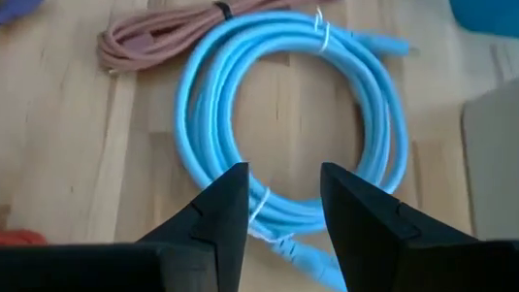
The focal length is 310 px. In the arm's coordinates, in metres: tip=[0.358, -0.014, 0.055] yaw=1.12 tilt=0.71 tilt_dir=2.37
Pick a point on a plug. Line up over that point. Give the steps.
Plug: at (23, 2)
Spot straight below the gripper: (256, 187)
Offset right in the image ≈ -0.117 m
Offset up in the image ≈ 0.086 m
Image right, in the arm's axes = (cos(yaw), sin(yaw)) = (cos(1.12), sin(1.12)) = (0.436, 0.900)
Image up, in the arm's axes = (-sin(yaw), cos(yaw)) = (-0.900, 0.436)
Move = offset right × image right + offset up × image up = -0.117 × (0.436, 0.900) + 0.086 × (-0.900, 0.436) = (-0.128, -0.068) m
Goal = tip + move = (0.358, -0.014) + (-0.128, -0.068) = (0.230, -0.082) m
Length of the move = √((-0.128)² + (-0.068)²) = 0.145 m
Already lined up (within 0.02 m)? 0.145 ≥ 0.02, so no
